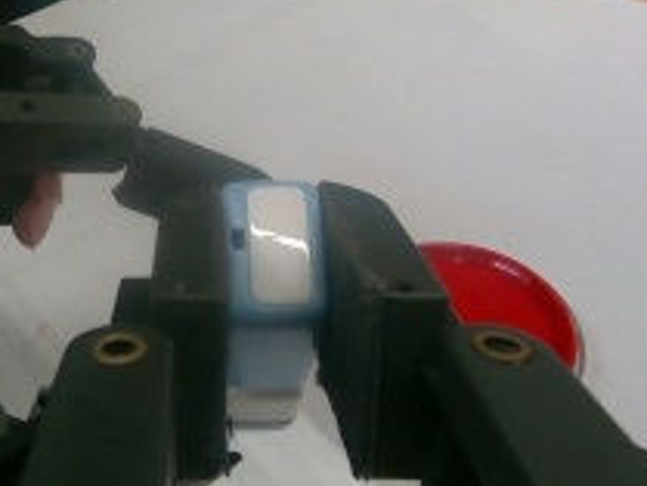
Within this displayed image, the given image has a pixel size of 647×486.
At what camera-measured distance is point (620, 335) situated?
0.250 meters

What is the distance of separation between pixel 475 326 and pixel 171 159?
0.099 meters

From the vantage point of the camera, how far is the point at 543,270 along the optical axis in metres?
0.272

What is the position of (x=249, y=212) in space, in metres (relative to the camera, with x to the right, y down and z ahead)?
(-0.011, -0.004, 0.095)

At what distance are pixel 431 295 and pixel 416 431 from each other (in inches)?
0.65

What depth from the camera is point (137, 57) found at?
407 mm

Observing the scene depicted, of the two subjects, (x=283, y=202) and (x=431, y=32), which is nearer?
(x=283, y=202)

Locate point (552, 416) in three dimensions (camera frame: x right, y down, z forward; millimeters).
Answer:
(20, 15, 65)

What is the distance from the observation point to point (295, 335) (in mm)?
92

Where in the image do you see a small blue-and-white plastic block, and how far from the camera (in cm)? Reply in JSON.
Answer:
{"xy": [267, 298], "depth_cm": 8.9}

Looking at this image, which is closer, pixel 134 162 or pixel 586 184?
pixel 134 162

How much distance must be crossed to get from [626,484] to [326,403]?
18.0 centimetres

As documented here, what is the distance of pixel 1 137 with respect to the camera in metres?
0.141

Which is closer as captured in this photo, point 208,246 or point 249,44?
point 208,246

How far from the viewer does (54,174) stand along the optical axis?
15.4 centimetres

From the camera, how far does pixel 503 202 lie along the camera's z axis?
0.983ft

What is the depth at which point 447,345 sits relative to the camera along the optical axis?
0.076 meters

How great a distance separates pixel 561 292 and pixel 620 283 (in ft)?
0.070
